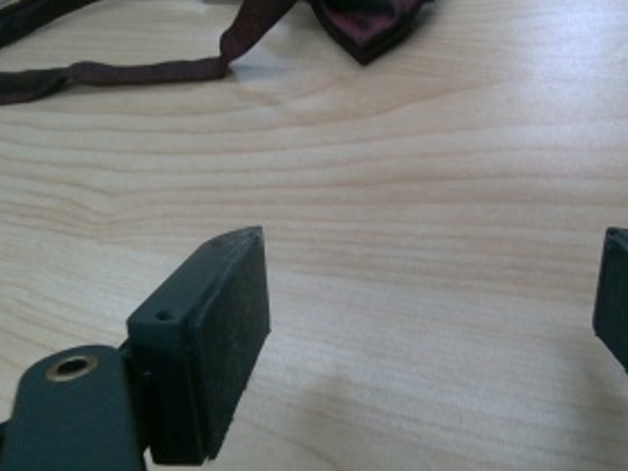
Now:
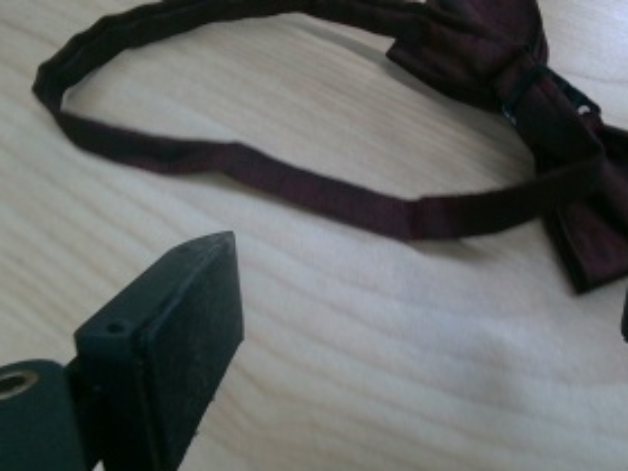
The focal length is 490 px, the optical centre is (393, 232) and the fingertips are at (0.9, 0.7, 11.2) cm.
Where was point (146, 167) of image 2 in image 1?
[17, 100]
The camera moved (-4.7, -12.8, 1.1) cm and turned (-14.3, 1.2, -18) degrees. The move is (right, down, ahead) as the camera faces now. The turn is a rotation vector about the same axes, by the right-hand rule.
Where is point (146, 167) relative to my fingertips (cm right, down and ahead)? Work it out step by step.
Same point in image 1: (17, 100)
Lens distortion: small
Without the rotation = (17, 100) rotated by (14.3, -1.2, 18) degrees = (35, -183)
Disparity in y = -183 - 167 = -350 px
Pixels from centre = -183 - 232 = -415 px
Depth = (focal length * move down - pixels from centre * move ahead) / disparity = (490 * (-12.8) - (-415) * 1.1) / (-350) = (-6272 - (-456.5)) / (-350) = -5815.5 / (-350) = 16.6 cm
Right of the camera = (x - centre x) * depth / focal length = (146 - 393) * 16.6 / 490 = -8.4 cm
Down from the camera = (y - centre y) * depth / focal length = (167 - 232) * 16.6 / 490 = -2.2 cm
Offset = (right, down, depth) - fingertips = (-8.4, -2.2, 16.6) - (0.9, 0.7, 11.2) = (-9.3, -2.9, 5.4) cm
Between the fingers? no
